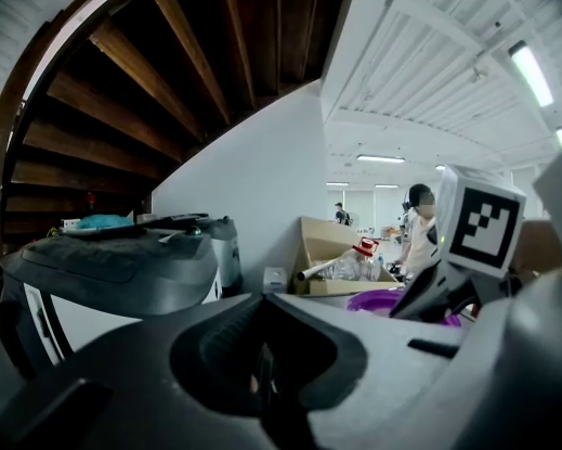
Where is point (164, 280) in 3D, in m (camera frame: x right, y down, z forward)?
(-0.202, 0.102, 0.240)

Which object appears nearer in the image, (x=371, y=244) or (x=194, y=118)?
(x=371, y=244)

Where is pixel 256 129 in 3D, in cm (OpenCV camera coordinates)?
(-21.3, -86.5, 132.5)

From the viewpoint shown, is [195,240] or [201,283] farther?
[195,240]

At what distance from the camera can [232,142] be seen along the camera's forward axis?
4.317ft

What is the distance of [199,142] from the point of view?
121.0 centimetres

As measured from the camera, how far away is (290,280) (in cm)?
122.9

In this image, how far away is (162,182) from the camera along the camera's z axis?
131.5 centimetres

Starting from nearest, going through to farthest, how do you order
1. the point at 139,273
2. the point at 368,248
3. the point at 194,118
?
the point at 139,273 < the point at 368,248 < the point at 194,118

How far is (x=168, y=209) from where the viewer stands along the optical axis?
4.469 feet

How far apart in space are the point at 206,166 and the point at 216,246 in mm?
851

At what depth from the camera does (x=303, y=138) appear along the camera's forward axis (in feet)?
4.601

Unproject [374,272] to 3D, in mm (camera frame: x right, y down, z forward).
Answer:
(495, 256, 810)

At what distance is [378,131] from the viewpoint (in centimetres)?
250.8

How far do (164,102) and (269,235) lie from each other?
1.258m

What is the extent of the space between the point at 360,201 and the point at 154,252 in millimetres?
5748

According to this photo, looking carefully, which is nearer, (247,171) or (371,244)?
(371,244)

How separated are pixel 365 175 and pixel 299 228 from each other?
4196mm

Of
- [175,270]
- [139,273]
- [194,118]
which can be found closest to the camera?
[139,273]

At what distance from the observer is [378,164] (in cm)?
408.3

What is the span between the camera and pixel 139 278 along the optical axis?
0.685ft

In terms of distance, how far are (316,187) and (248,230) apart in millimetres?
738

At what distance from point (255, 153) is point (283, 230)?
736 millimetres
